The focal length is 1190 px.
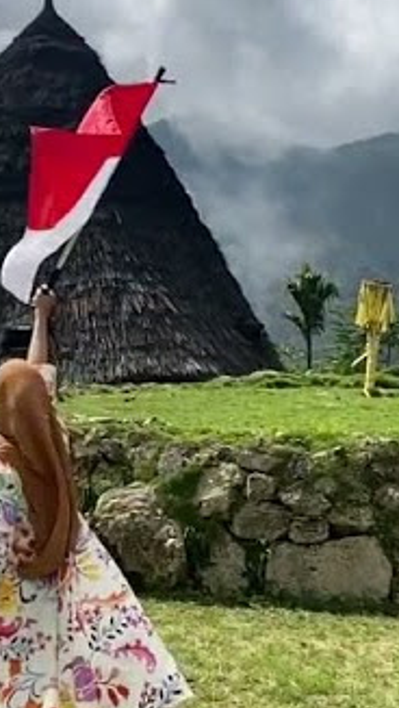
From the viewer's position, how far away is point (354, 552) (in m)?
6.58

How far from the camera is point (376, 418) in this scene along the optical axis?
26.7ft

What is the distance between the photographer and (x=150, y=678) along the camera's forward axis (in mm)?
3395

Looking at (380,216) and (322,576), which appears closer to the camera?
(322,576)

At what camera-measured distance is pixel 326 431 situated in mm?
7160

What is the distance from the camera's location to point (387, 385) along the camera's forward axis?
11.4 metres

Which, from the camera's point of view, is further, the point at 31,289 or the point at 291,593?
the point at 291,593

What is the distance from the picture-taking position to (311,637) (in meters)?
5.83

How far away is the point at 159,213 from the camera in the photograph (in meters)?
17.8

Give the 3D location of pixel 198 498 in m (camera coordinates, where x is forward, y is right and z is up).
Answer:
(6.87, -0.01, -0.84)

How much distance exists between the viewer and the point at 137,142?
1835 centimetres

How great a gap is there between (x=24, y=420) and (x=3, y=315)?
42.0 ft

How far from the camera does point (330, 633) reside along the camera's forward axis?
5906 mm

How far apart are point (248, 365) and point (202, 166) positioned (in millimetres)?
5975

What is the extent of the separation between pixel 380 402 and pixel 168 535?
10.9 feet

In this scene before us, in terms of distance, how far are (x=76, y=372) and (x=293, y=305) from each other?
1624 cm

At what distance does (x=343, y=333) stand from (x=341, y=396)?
26704mm

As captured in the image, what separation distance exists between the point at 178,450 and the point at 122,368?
26.3ft

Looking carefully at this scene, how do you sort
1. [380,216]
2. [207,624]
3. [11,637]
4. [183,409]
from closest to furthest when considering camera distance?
[11,637]
[207,624]
[183,409]
[380,216]

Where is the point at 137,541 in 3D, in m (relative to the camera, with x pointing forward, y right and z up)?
(6.82, -0.36, -1.09)

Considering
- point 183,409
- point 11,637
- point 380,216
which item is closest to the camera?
point 11,637

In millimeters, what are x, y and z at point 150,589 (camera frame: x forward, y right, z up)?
(6724, -279, -1349)

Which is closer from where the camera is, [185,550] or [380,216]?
[185,550]
